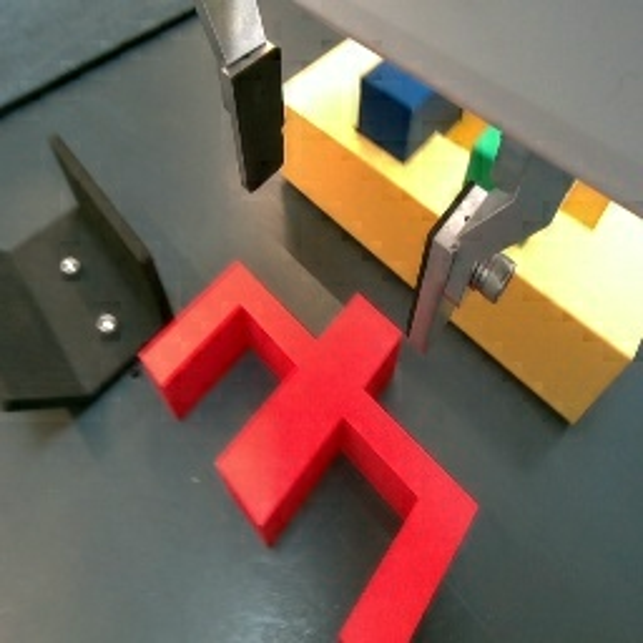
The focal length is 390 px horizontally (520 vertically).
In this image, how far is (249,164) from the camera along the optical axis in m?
0.159

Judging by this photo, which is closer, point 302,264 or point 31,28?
point 302,264

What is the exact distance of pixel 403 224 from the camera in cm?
23.1

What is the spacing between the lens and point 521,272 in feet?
0.621

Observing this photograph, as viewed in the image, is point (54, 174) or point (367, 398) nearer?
point (367, 398)

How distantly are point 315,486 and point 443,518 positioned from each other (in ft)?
0.212

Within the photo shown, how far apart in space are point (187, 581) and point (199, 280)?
139mm

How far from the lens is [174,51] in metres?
0.401

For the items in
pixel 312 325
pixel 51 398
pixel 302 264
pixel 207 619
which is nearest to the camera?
pixel 207 619

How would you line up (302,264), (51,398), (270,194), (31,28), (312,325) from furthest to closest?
(31,28), (270,194), (302,264), (312,325), (51,398)

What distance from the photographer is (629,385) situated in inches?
8.71

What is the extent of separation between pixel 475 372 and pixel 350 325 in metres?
0.080

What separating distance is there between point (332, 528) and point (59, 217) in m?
0.253

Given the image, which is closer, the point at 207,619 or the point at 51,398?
the point at 207,619

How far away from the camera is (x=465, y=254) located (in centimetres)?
10.1

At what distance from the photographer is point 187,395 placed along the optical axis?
0.692ft

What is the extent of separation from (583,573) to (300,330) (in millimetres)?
158

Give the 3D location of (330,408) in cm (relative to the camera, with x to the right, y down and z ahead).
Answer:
(0.7, 3.1, 18.6)

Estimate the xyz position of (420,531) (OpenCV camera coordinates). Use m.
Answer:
(0.044, 0.065, 0.160)

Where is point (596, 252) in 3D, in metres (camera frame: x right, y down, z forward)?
(0.141, -0.026, 0.194)

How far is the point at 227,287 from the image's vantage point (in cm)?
22.0

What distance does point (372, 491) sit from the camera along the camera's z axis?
197mm

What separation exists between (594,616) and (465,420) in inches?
3.20
